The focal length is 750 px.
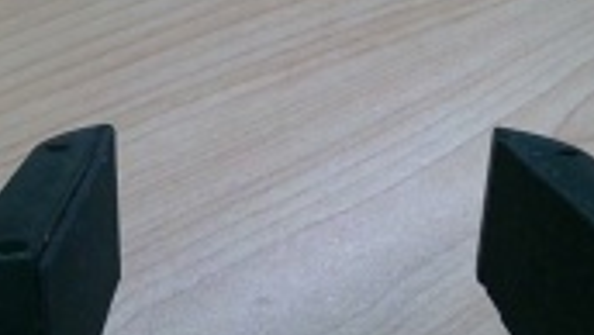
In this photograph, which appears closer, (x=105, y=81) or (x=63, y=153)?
(x=63, y=153)

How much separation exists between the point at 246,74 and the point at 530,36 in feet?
0.26

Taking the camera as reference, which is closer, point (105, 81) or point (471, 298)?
point (471, 298)

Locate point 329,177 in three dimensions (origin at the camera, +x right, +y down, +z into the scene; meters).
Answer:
(0.007, 0.002, 0.173)

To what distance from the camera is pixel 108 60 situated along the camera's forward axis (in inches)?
7.51

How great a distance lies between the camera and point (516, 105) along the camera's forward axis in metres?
0.19

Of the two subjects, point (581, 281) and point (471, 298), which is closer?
point (581, 281)

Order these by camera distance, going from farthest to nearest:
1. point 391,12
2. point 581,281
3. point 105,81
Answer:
point 391,12 > point 105,81 > point 581,281

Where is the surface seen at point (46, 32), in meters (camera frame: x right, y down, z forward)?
(-0.067, -0.036, 0.195)

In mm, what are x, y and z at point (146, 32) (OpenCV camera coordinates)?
(-41, -36, 198)

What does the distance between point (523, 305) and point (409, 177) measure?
0.266ft

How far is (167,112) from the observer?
0.18 metres

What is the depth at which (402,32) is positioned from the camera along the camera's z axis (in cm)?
20.7

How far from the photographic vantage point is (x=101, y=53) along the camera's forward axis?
0.19 metres

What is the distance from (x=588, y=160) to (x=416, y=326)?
0.07 m

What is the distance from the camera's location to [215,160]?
0.17 meters

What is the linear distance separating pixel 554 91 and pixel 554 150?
107mm

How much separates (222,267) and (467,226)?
55mm

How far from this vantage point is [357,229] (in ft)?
0.54

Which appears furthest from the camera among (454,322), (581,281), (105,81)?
(105,81)

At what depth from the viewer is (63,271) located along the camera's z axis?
0.07 meters

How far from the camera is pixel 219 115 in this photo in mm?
182

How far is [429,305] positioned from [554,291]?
0.07 meters
